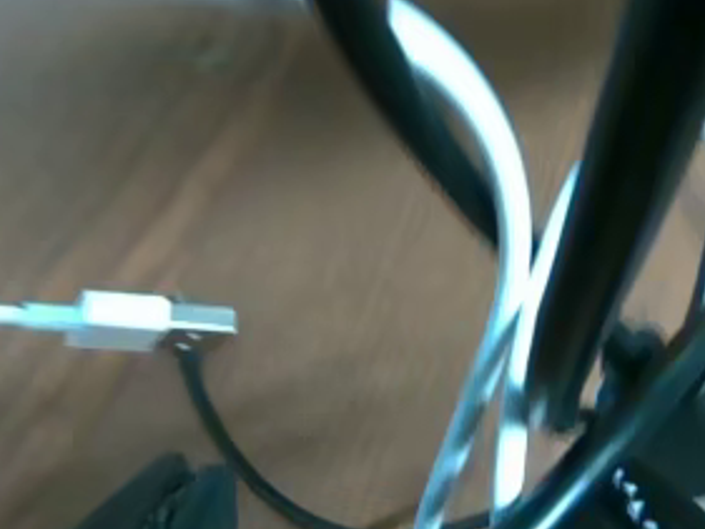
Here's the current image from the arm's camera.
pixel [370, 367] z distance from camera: 31.0 centimeters
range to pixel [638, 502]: 8.0 centimeters
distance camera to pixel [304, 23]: 41.9 centimeters
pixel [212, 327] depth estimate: 32.0 centimeters
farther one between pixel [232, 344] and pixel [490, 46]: pixel [490, 46]
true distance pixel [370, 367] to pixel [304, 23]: 19.9 centimeters
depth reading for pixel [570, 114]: 36.8 centimeters
